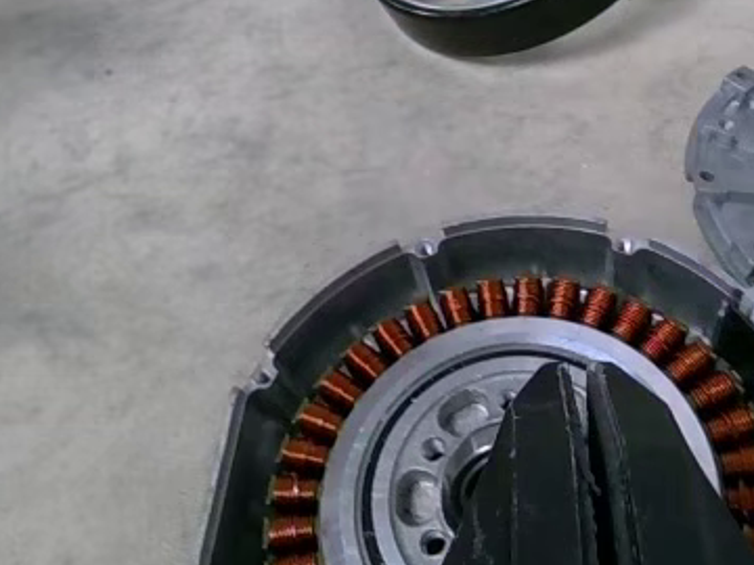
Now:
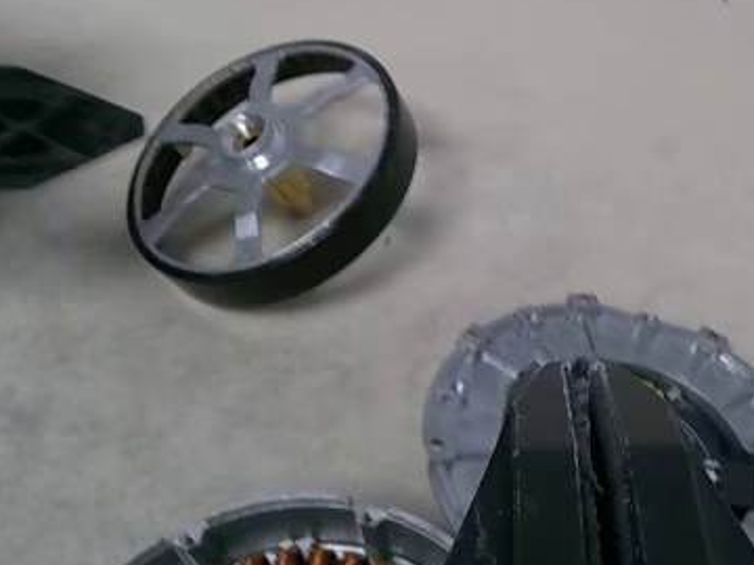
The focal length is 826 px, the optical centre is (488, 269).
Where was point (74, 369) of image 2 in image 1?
[297, 103]
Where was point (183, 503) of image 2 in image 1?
[406, 237]
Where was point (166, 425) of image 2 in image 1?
[390, 163]
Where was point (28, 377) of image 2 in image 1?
[252, 108]
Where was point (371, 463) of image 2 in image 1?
[609, 217]
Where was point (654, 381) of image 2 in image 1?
out of view
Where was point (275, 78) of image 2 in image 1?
out of view
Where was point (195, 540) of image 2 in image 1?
[430, 251]
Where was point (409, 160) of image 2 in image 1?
out of view
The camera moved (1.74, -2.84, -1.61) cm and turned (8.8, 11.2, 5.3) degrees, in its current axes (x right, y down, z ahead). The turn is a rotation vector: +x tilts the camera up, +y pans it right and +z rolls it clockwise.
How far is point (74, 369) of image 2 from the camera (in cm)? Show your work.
Match in image 1: (297, 103)
Lens distortion: small
Corrected for the turn = (297, 103) rotated by (-8.8, -11.2, -5.3) degrees = (112, 252)
Parallax in y = 252 - 369 = -117 px
Pixels from centre = 252 - 269 = -17 px
Depth = (focal length · move down - pixels from centre · move ahead) / parallax = (826 · (-2.84) - (-17) · (-1.61)) / (-117) = (-2345.84 - 27.37) / (-117) = -2373.21 / (-117) = 20.3 cm
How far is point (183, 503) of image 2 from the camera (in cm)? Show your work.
Match in image 1: (406, 237)
Lens distortion: small
Corrected for the turn = (406, 237) rotated by (-8.8, -11.2, -5.3) degrees = (240, 382)
Parallax in y = 382 - 503 = -121 px
Pixels from centre = 382 - 269 = 113 px
Depth = (focal length · move down - pixels from centre · move ahead) / parallax = (826 · (-2.84) - 113 · (-1.61)) / (-121) = (-2345.84 - (-181.93)) / (-121) = -2163.91 / (-121) = 17.9 cm
